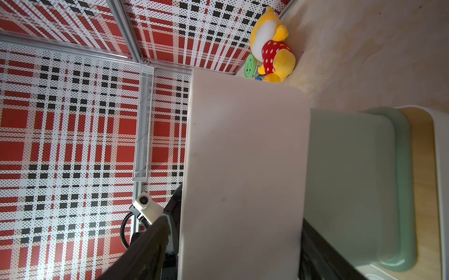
The Euclidean distance from the gripper fingertips to the plush toy is 39 centimeters.
